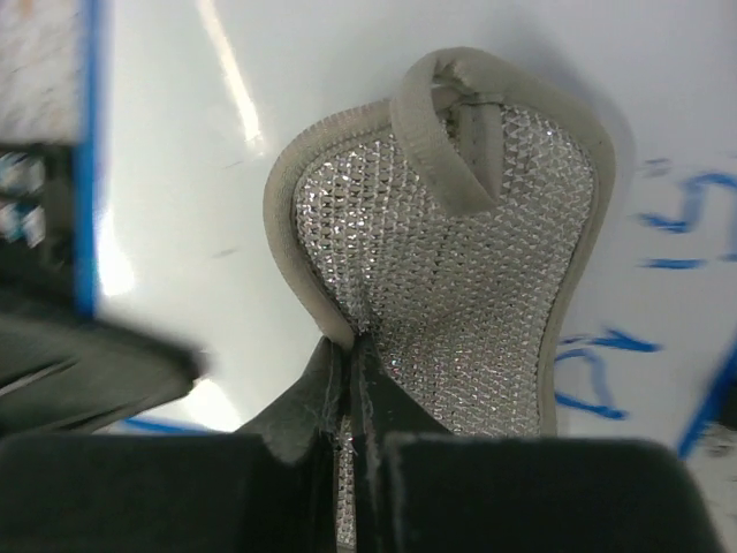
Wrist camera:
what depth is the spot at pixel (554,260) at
Around 144mm.
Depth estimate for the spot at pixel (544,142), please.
Roughly 131mm from the viewpoint.
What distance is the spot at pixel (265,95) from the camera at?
Close to 133mm.
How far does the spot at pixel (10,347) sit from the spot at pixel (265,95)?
Just about 107mm.
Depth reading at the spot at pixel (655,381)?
It's about 170mm away.
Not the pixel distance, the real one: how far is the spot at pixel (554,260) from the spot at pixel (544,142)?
It's about 34mm.
